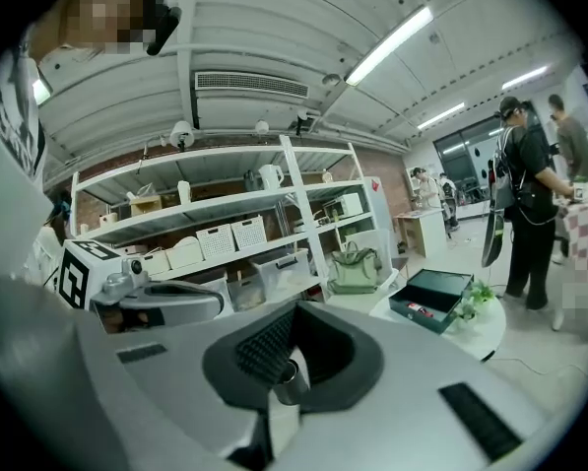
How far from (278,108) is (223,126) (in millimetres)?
735

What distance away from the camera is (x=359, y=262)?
1.223m

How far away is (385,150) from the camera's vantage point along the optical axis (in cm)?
328.1

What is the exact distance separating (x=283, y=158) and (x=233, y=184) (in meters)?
0.657

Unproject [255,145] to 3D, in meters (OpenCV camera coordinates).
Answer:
(-0.542, -1.254, 1.830)

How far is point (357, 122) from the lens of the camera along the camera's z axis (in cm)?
251.0

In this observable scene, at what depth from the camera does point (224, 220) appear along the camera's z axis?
1565mm

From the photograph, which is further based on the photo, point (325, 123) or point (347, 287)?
point (325, 123)

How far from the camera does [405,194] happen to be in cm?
357.5

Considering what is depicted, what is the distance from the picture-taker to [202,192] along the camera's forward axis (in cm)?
146.6

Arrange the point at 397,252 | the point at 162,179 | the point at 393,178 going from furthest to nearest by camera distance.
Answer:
the point at 393,178
the point at 397,252
the point at 162,179

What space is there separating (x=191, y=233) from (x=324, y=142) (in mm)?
2580

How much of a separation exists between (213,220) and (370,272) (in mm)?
1618

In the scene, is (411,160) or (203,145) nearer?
(203,145)

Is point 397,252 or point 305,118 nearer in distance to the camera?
point 305,118

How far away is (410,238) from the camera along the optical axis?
2625 mm

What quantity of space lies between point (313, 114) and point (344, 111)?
82.9 centimetres

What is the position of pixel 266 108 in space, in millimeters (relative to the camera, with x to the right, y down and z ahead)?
(-339, -1518, 1422)

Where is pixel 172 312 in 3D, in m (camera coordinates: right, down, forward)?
(-0.113, 0.074, 0.109)

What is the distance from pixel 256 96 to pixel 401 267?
2.461 metres

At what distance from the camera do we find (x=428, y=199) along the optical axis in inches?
88.97

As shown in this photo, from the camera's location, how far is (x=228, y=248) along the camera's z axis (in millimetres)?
1041

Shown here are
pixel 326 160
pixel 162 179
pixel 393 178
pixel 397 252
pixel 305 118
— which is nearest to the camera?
pixel 162 179
